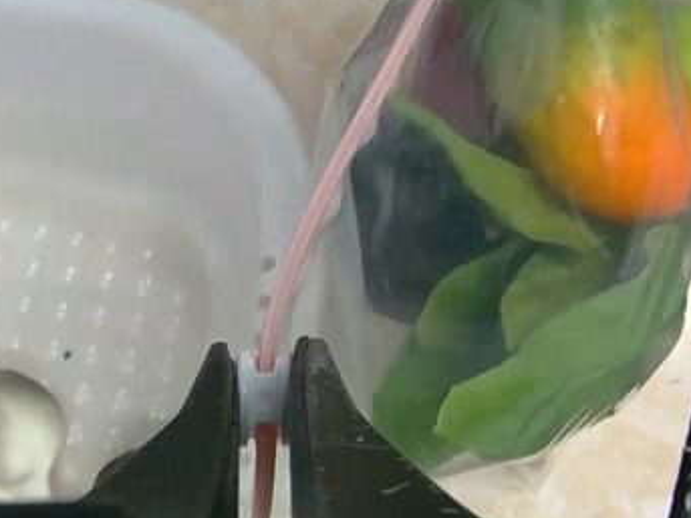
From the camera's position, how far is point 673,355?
0.418m

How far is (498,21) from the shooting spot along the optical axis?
203 mm

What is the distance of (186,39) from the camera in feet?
0.913

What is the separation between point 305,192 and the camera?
26.8cm

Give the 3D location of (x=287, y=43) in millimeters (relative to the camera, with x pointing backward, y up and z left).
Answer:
(-438, 109, 30)

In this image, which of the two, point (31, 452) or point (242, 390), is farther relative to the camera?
point (31, 452)

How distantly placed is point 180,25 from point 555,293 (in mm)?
146

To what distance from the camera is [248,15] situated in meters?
0.440

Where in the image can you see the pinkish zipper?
(353, 127)

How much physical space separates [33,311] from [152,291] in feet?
0.185

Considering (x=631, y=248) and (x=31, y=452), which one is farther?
(x=31, y=452)

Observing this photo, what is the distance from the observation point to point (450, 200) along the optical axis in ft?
0.705

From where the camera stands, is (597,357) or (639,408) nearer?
(597,357)

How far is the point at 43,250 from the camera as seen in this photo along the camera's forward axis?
1.325ft

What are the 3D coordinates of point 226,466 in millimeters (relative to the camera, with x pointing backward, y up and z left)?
(-92, -22, 13)

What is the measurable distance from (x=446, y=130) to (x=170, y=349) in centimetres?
23.0

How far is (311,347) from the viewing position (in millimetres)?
144

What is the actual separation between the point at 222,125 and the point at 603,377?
142mm
